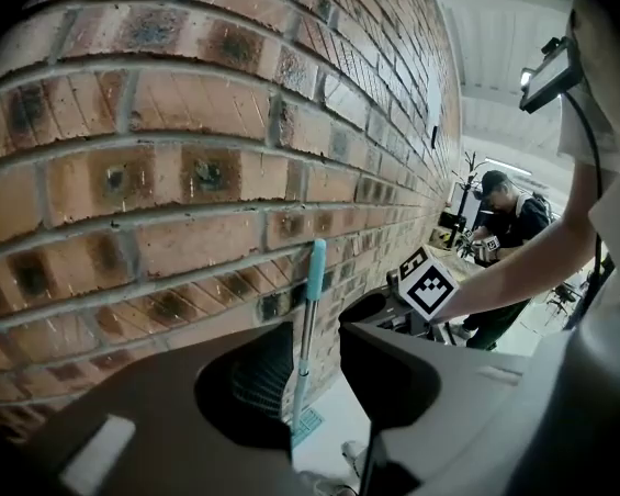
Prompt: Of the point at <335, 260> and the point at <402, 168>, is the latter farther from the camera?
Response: Yes.

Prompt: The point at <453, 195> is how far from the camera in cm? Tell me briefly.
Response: Close to 221.8 centimeters.

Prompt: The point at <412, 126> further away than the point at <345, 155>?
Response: Yes.

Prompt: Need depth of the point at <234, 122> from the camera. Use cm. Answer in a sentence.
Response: I'd say 11.4 centimeters.

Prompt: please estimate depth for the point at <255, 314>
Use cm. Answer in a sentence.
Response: That's 22.0 centimeters.

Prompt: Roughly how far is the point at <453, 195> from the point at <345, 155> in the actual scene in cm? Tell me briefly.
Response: Roughly 322.0 centimeters in a straight line.

